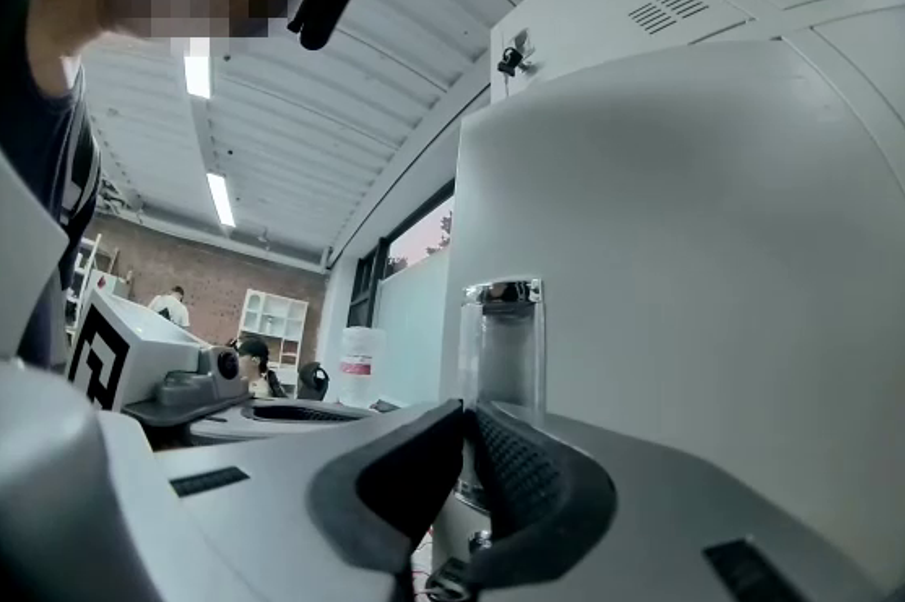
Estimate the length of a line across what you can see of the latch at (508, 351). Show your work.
Physical span ≈ 4.1 cm
Opposite edges: (458, 351), (545, 351)
Apparent span = 545 − 458 = 87 px
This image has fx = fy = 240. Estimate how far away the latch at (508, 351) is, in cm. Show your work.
Depth = focal length × physical span / apparent span = 240 × 4.1 / 87 = 11.3 cm
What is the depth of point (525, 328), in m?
0.112
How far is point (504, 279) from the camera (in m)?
0.122
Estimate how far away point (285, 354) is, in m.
3.179
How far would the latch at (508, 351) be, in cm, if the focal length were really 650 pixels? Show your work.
Depth = focal length × physical span / apparent span = 650 × 4.1 / 87 = 30.6 cm
